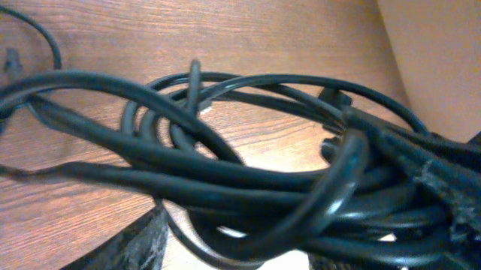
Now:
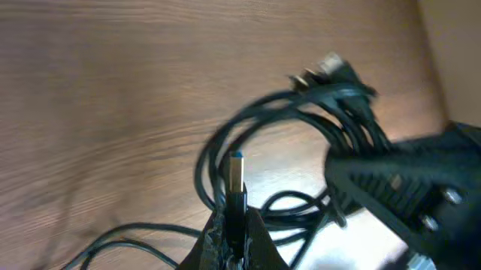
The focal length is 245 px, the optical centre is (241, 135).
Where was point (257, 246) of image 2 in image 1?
on the gripper
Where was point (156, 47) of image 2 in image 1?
[70, 62]
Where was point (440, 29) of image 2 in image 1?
[404, 45]
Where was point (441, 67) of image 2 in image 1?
[408, 82]
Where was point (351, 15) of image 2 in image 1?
[313, 29]
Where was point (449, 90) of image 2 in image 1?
[417, 105]
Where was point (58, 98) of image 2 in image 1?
out of view
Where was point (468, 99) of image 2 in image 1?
[435, 114]
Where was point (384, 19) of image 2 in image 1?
[348, 34]
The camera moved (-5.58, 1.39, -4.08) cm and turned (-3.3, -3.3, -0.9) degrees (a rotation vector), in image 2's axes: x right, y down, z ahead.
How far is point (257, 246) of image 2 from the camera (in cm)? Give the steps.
Match in image 1: it moves with the camera, so can't triangulate
Depth: about 6.4 cm
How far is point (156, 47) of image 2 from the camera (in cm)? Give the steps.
Match in image 1: (70, 62)
Lens distortion: small
Without the rotation = (70, 62) rotated by (3.3, 3.3, 0.9) degrees = (88, 47)
Disparity in x = 88 - 156 = -68 px
Pixels from centre = 88 - 241 = -153 px
Depth = (focal length * move right - pixels from centre * move ahead) / disparity = (245 * (-5.58) - (-153) * (-4.08)) / (-68) = (-1367.1 - 624.24) / (-68) = -1991.34 / (-68) = 29.3 cm
